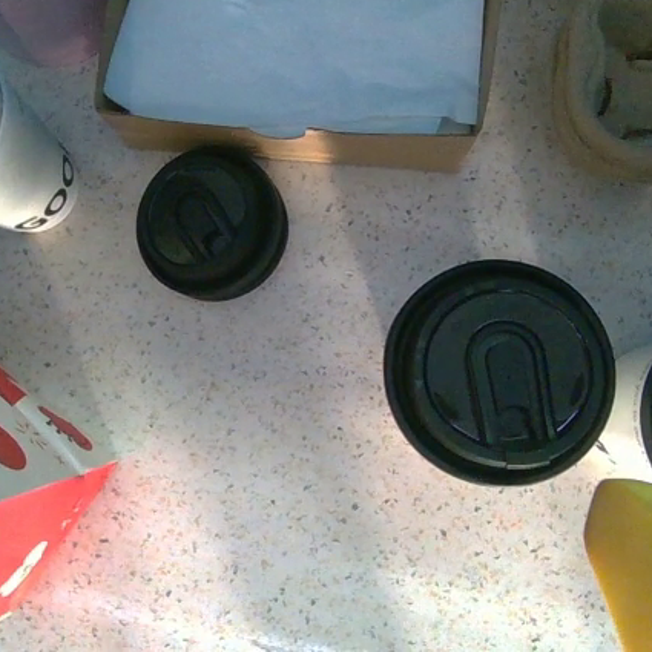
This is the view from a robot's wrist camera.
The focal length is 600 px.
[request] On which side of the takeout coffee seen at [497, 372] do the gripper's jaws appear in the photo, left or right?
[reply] left
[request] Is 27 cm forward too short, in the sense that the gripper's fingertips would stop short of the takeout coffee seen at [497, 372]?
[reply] no
